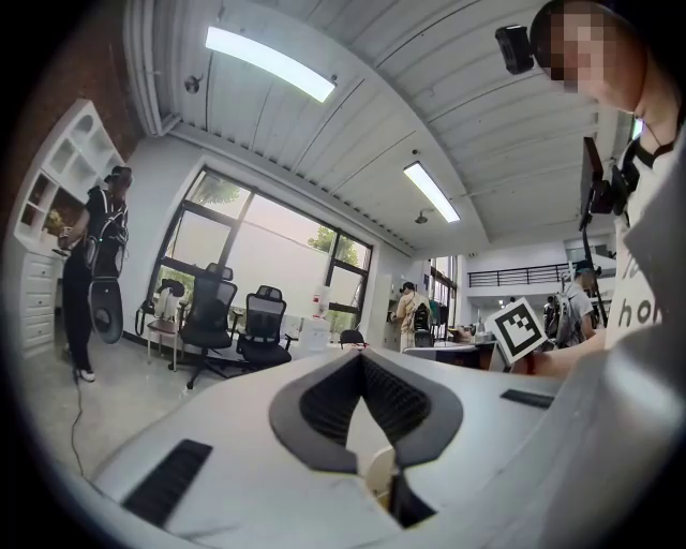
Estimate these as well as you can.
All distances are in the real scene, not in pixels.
how far apart point (385, 258) and point (301, 240)
5.8 feet
Checking: how far is point (209, 199) from my camera right now?
5.6 feet
the depth at point (301, 240)?
8.5 feet
What's the depth to point (385, 258)?
11.1 feet
I need to know which of point (282, 175) and point (458, 279) is farther from the camera.
point (458, 279)
